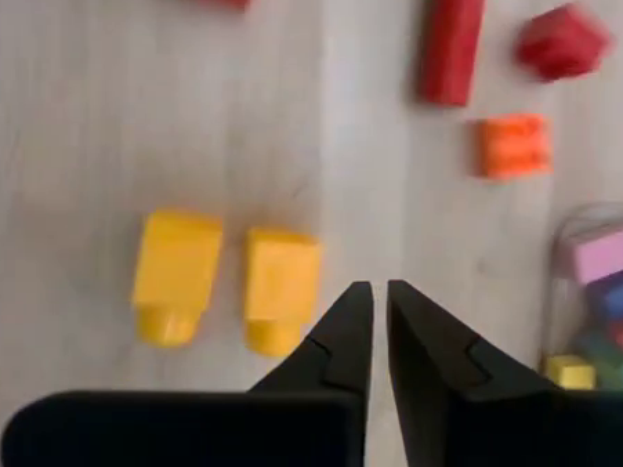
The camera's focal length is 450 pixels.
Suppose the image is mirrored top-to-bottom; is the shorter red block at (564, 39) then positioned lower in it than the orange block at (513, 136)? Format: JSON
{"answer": "yes"}
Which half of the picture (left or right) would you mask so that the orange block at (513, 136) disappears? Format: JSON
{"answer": "right"}
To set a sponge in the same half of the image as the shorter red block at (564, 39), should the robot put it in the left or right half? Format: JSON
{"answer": "right"}
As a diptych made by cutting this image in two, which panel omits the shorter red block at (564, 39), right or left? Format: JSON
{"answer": "left"}
